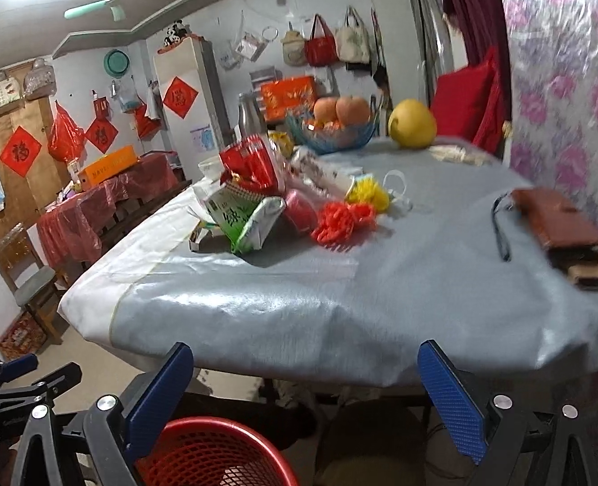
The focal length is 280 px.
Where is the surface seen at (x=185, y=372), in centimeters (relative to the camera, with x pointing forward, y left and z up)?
(9.5, 4.6, -5.0)

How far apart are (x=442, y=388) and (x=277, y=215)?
10.23 inches

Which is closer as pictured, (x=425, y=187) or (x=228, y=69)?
(x=425, y=187)

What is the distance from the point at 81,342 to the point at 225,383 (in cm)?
126.2

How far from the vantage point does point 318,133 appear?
27.19 inches

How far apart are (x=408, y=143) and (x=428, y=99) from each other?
1599mm

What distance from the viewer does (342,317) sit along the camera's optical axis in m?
0.173

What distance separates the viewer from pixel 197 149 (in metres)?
2.709

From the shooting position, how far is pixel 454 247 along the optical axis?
0.249 metres

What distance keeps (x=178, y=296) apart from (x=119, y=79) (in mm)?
3523

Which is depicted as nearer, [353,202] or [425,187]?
[353,202]

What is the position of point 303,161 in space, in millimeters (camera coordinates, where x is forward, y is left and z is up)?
(362, -6, 109)

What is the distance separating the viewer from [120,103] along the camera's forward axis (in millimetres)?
2439

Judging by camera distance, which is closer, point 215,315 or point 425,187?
point 215,315

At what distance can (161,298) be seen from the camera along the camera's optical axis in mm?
246

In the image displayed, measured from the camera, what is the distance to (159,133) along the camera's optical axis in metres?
2.856

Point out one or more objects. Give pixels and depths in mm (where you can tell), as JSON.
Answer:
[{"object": "red mesh plastic basket", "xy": [219, 468]}, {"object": "grey-clothed table", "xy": [350, 293], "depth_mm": 190}]

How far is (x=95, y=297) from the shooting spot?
0.291 meters
